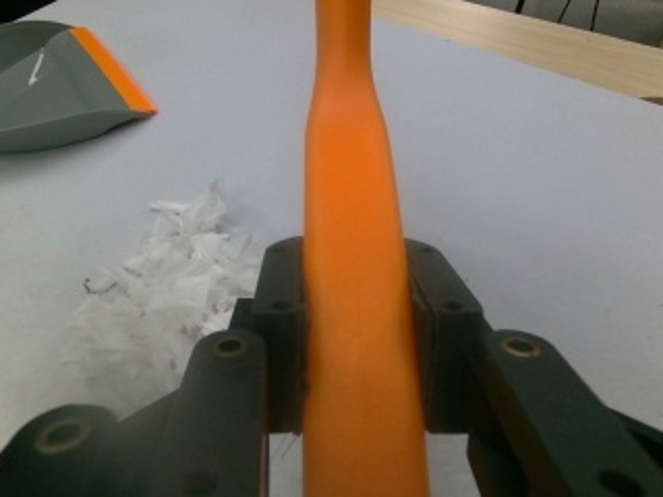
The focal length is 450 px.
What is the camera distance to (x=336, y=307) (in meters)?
0.087

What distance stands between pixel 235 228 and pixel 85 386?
4.18 inches

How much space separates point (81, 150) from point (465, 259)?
263mm

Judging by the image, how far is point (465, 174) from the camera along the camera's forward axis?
0.857ft

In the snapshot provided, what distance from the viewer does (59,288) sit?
0.762 ft

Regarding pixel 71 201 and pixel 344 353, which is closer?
pixel 344 353

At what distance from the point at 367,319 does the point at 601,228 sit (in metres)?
0.197

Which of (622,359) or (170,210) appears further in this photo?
(170,210)

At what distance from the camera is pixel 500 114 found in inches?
11.43

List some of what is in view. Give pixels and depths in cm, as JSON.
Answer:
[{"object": "scraps", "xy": [166, 280], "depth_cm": 22.9}, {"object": "dustpan", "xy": [5, 88], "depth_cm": 35.9}]

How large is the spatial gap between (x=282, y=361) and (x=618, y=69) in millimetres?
380

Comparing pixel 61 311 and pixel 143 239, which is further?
pixel 143 239

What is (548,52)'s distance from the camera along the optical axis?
0.365 m

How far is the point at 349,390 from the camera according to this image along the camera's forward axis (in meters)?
0.079

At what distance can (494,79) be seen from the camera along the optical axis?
1.029 feet

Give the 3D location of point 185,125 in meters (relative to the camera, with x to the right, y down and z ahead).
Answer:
(-0.103, -0.086, 0.310)

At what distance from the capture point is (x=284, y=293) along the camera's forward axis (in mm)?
84

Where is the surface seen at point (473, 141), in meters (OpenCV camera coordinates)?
(0.086, -0.065, 0.277)
